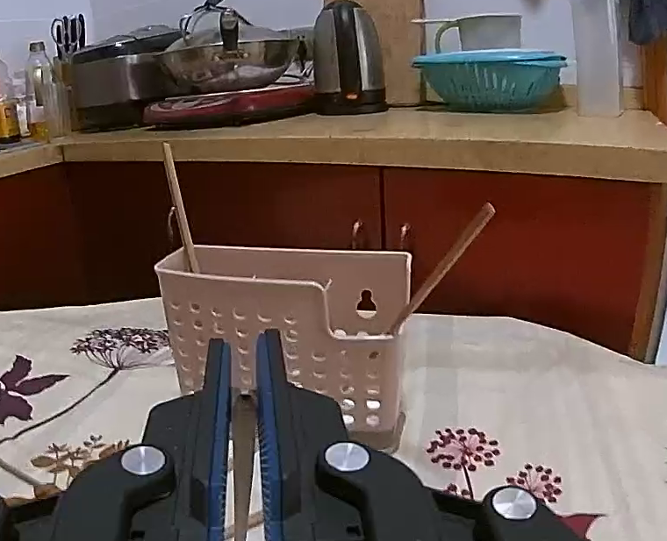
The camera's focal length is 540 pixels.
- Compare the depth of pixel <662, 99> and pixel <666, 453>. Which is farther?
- Pixel <662, 99>
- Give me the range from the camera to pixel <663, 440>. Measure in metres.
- 0.361 m
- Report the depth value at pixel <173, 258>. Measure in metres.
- 0.404 m
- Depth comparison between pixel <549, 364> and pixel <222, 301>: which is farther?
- Pixel <549, 364>
